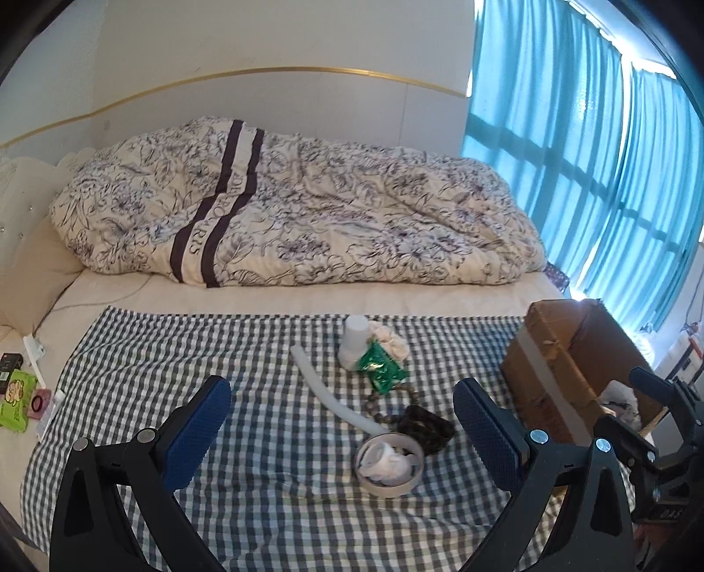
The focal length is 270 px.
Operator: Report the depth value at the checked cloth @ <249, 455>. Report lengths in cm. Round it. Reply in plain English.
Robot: 29 cm from the camera.
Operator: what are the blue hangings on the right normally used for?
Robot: covering a window, blocking light
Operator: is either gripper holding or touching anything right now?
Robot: Neither gripper appears to be holding anything.
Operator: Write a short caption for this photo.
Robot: Two black gripper arms reach over a bed where small items lie on a checked cloth.
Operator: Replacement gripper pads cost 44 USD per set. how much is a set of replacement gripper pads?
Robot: 44 USD
